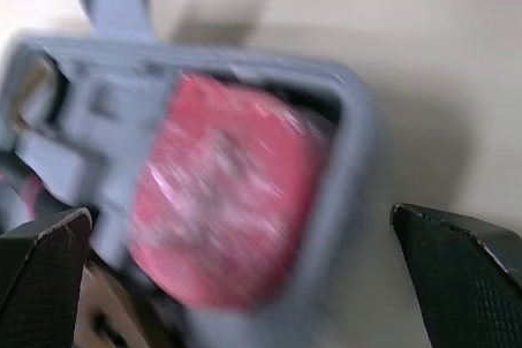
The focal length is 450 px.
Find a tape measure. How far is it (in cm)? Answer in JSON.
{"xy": [224, 197], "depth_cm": 11.1}
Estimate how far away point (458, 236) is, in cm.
7.5
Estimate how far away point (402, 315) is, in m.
0.092
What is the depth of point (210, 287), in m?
0.107
